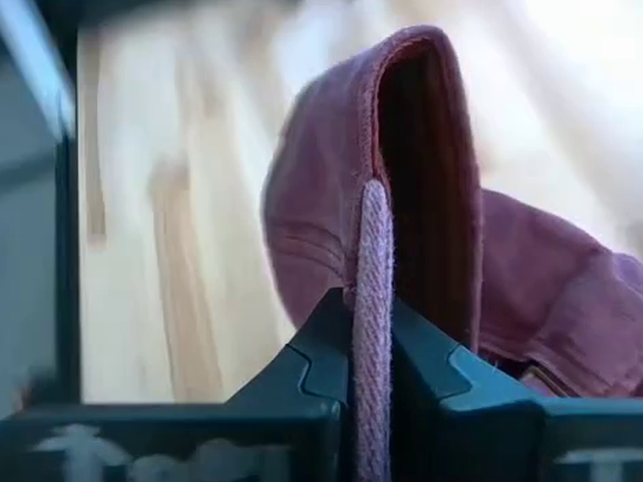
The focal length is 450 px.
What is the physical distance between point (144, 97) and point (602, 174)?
0.382 meters

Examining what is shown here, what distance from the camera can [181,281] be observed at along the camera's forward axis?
0.328 metres

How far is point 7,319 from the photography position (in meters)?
0.343

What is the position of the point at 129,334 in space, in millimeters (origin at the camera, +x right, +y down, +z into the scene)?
(-137, 67, 318)

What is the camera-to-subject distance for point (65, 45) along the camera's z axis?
455mm

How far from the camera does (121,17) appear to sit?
46.2 cm

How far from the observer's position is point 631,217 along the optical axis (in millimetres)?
287

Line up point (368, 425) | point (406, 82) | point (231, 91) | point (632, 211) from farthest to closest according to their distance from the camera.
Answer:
point (231, 91) > point (632, 211) > point (406, 82) > point (368, 425)

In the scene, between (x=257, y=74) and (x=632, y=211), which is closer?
(x=632, y=211)

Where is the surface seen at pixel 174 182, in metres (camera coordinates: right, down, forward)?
(-0.119, -0.048, 0.364)

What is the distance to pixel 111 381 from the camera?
0.307 m

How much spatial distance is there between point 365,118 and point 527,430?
2.67 inches

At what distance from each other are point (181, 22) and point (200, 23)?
22 mm

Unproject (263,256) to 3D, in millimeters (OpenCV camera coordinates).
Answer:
(-41, 11, 323)

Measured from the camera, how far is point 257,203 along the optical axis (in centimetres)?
34.2

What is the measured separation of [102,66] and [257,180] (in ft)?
0.740

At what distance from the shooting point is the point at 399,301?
96mm

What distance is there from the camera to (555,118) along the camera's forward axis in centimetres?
32.5

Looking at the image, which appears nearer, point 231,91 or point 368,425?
point 368,425

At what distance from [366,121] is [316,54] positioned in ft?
1.092

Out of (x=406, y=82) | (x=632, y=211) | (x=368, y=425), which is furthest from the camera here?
(x=632, y=211)

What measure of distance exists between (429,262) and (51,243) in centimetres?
34.2

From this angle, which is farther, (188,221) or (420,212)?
(188,221)
